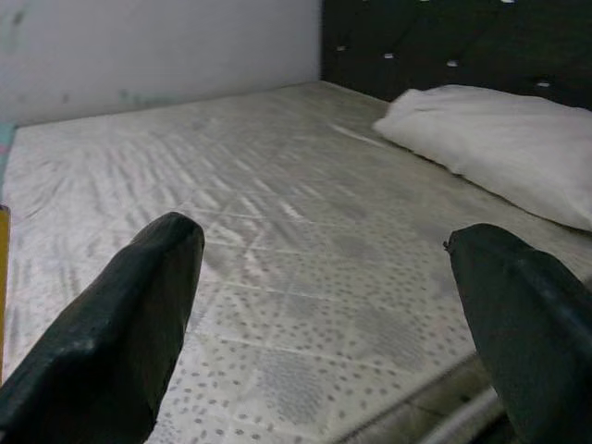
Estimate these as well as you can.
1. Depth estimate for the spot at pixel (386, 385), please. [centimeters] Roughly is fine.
44
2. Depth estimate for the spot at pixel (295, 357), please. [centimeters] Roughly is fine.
47
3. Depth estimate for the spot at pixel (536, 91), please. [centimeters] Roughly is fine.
100
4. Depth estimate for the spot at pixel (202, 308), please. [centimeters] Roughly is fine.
54
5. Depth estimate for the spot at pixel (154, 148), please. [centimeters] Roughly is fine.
105
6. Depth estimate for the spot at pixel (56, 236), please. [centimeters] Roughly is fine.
70
